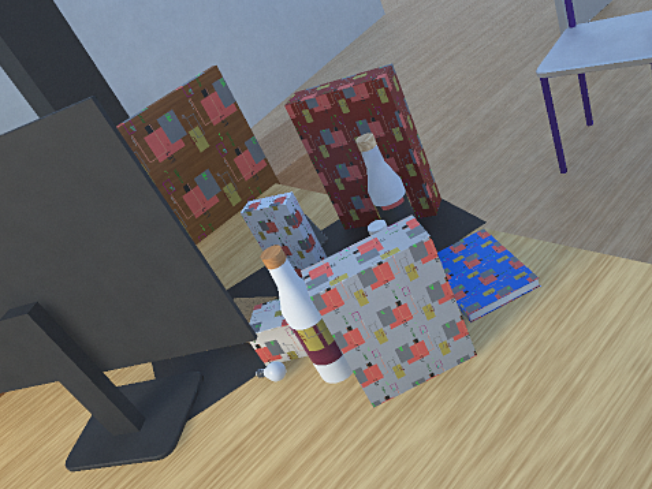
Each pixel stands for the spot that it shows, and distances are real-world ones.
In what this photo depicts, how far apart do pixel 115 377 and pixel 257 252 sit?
0.385 m

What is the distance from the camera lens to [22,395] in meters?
1.188

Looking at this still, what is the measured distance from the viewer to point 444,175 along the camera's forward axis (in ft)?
8.960

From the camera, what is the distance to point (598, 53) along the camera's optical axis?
6.668 ft

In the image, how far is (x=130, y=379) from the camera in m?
1.072

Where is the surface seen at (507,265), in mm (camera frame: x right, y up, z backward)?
(279, -33, -864)

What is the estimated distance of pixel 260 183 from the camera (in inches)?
58.98

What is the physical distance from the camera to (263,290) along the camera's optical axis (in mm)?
1126

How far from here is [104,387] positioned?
2.881ft

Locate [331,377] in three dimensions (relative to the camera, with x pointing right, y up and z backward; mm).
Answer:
(8, -197, -834)

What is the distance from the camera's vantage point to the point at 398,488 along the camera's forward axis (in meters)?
0.660

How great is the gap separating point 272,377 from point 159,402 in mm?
223

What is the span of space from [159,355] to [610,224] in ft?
5.615

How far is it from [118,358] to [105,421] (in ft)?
0.443

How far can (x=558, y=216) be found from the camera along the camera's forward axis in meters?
2.137

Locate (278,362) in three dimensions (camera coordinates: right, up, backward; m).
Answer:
(-0.075, -0.185, -0.888)
